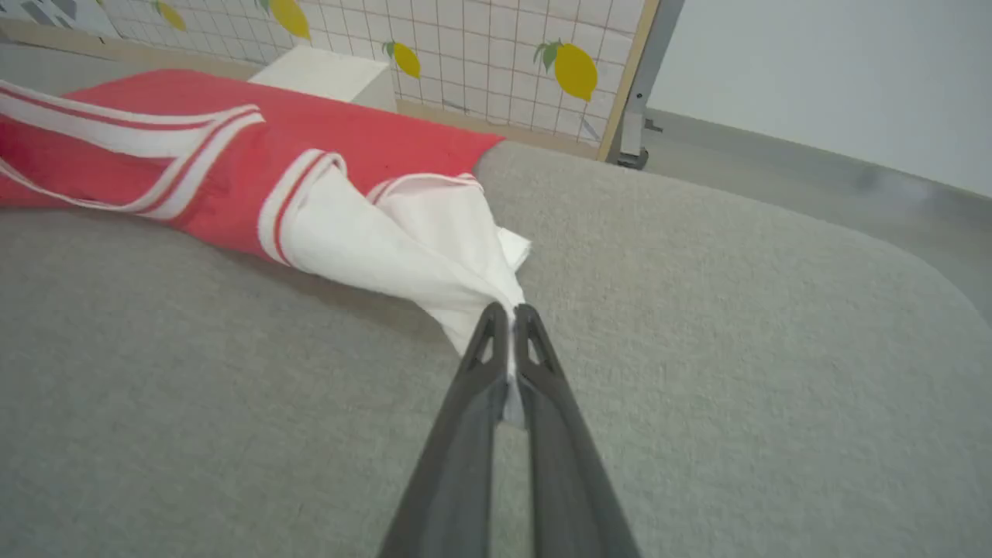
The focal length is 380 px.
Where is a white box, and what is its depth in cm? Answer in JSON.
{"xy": [326, 77], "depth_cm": 75.1}
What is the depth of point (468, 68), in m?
0.75
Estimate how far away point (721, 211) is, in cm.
27.0
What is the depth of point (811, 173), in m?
0.89
